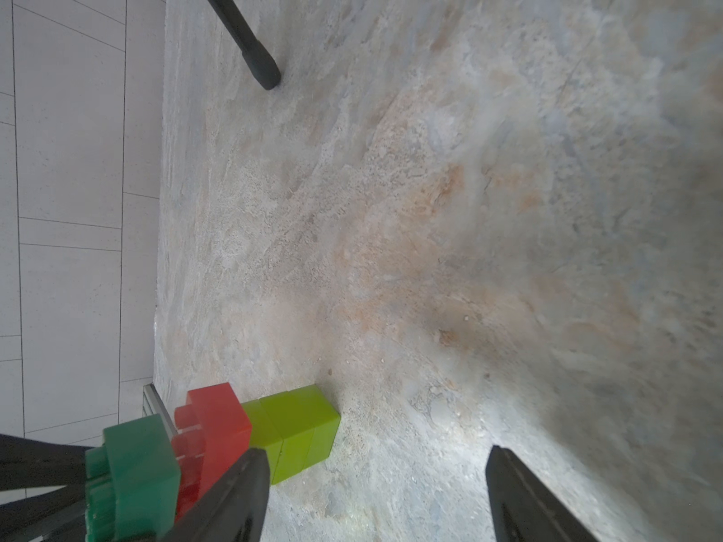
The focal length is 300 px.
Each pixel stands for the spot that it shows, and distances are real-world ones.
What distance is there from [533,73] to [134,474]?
219 millimetres

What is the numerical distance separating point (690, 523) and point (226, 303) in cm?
33.9

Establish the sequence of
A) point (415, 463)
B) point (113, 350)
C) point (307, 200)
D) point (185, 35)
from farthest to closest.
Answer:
point (113, 350) → point (185, 35) → point (307, 200) → point (415, 463)

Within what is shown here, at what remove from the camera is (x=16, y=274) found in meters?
0.513

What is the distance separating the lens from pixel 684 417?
0.252 feet

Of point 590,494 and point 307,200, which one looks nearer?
point 590,494

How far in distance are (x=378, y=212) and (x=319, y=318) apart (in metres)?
0.079

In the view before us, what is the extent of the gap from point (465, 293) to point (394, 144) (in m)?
0.080

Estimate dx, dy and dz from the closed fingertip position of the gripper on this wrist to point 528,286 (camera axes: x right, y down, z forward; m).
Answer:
(0.056, -0.050, 0.015)

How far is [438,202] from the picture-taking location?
0.137 m

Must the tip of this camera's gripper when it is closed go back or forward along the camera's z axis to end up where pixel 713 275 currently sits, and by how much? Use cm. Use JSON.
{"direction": "back", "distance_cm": 1.8}

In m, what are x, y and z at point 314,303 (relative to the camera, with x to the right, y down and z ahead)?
(-0.031, 0.021, 0.207)

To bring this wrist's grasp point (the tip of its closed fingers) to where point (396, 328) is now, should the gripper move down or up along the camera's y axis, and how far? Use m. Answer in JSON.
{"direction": "up", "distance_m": 0.027}

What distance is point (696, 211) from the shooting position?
0.078 m

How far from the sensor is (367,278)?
0.170 metres

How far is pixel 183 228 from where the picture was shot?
442 mm

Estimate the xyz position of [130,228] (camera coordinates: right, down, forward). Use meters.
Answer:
(-0.429, -0.072, 0.593)

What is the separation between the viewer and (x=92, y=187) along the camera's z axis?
1.817 ft

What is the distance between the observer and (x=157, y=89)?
0.588 metres

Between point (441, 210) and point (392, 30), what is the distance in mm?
95

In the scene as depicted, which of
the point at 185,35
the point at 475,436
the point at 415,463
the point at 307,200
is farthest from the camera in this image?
the point at 185,35

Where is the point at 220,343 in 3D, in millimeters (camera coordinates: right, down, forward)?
(-152, 75, 335)

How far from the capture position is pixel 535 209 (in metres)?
0.107

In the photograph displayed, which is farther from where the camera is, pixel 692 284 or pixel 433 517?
pixel 433 517

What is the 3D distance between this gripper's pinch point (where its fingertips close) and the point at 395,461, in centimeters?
7.0

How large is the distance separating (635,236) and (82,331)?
0.771 m

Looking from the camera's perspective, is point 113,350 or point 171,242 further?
point 113,350
